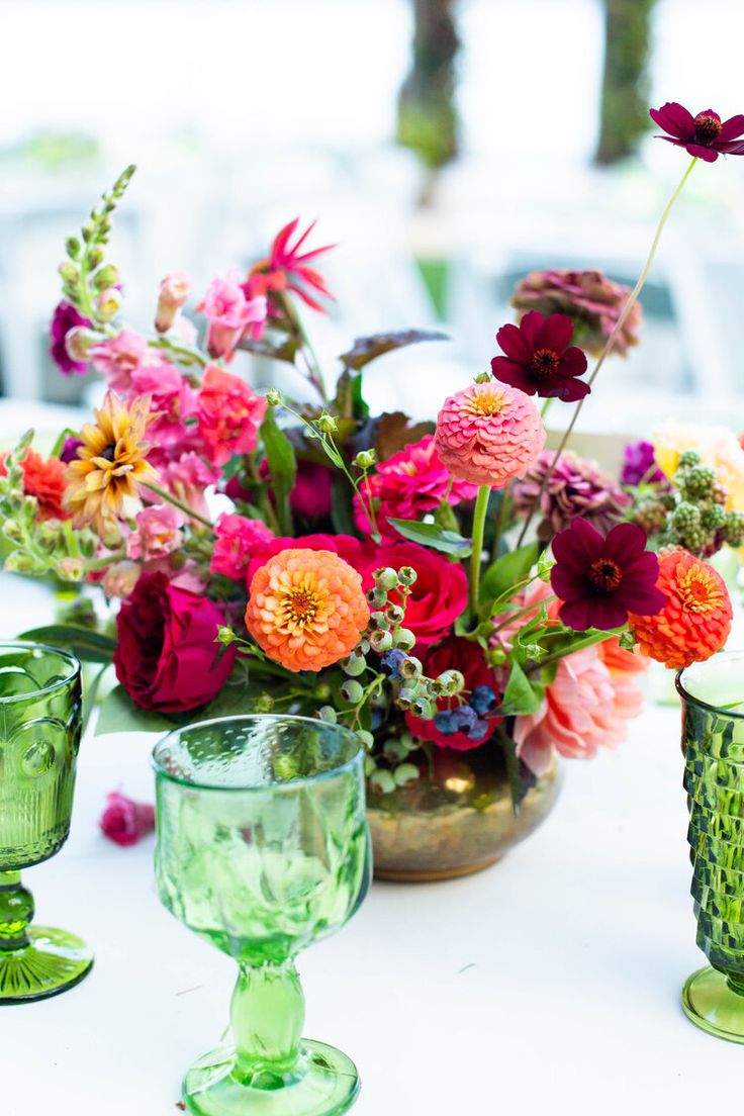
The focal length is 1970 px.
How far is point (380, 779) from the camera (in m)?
0.936
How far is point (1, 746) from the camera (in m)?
0.851
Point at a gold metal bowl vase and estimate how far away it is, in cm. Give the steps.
Location: (454, 817)
Edge pixels: (374, 846), (559, 779)
Apparent span = √((559 - 374)² + (846 - 779)²) = 197 px
Real span ≈ 9.5 cm
Depth = focal length × real span / apparent span = 1970 × 9.5 / 197 = 95.0 cm
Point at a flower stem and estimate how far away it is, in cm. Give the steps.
Location: (611, 342)
Edge pixels: (520, 543), (693, 158)
Apparent span = √((693 - 520)² + (543 - 158)²) = 422 px
Real span ≈ 19.3 cm
Depth = focal length × real span / apparent span = 1970 × 19.3 / 422 = 90.1 cm
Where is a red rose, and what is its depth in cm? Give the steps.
Location: (170, 646)
Edge pixels: (150, 574), (186, 710)
Apparent span = √((186 - 150)² + (710 - 574)²) = 141 px
Real span ≈ 6.5 cm
Depth = focal length × real span / apparent span = 1970 × 6.5 / 141 = 90.8 cm
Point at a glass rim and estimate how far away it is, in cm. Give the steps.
Location: (257, 786)
Edge pixels: (150, 760), (364, 747)
Apparent span = √((364 - 150)² + (760 - 747)²) = 214 px
Real span ≈ 8.3 cm
Depth = focal length × real span / apparent span = 1970 × 8.3 / 214 = 76.4 cm
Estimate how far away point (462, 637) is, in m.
0.925
